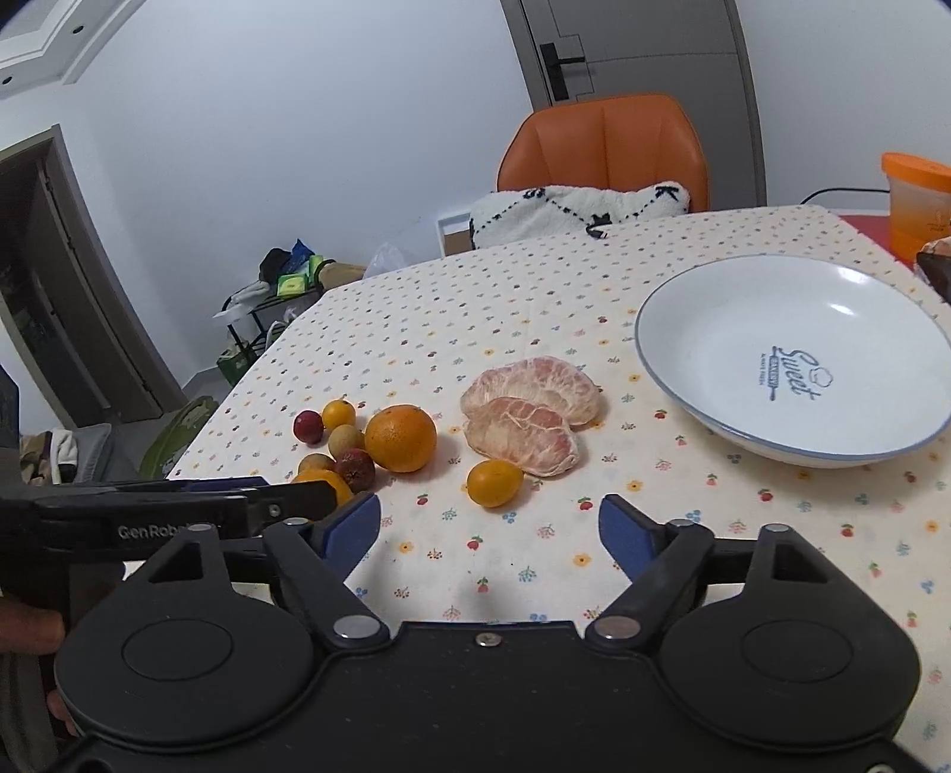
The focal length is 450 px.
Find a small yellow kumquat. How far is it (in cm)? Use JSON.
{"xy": [495, 483], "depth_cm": 21.3}
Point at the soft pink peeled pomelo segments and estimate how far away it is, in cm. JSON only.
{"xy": [523, 437], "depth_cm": 23.5}
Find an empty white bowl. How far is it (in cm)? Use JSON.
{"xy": [684, 363], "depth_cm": 24.7}
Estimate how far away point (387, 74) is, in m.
1.371
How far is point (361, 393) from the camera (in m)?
0.351
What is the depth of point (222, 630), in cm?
4.9
